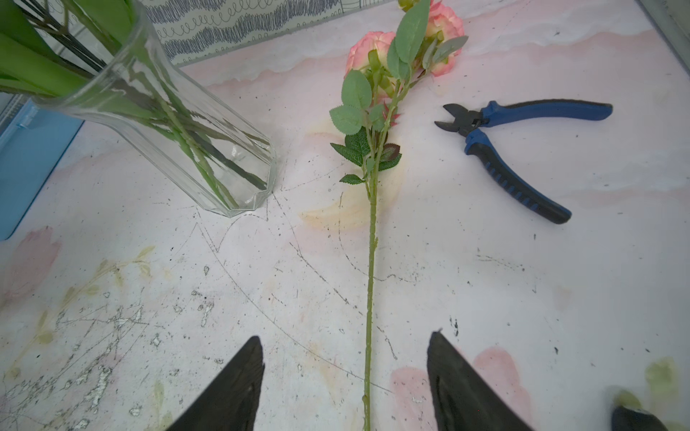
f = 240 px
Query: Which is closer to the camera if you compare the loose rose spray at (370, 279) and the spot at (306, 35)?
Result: The loose rose spray at (370, 279)
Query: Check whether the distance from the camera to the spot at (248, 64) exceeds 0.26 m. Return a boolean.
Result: True
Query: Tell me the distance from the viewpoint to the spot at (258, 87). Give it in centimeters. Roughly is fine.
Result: 38 cm
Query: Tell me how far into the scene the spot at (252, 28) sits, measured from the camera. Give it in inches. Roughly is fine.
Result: 17 in
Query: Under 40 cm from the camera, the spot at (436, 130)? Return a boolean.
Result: True
